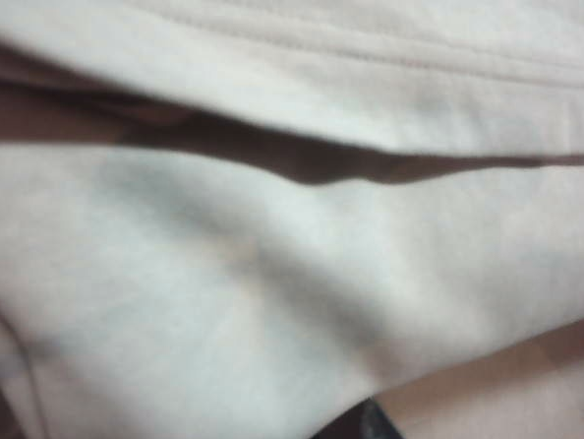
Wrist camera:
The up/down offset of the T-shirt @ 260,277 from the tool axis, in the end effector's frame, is 2.8 centimetres up.
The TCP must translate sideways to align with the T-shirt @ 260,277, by 0.3 centimetres to the right.
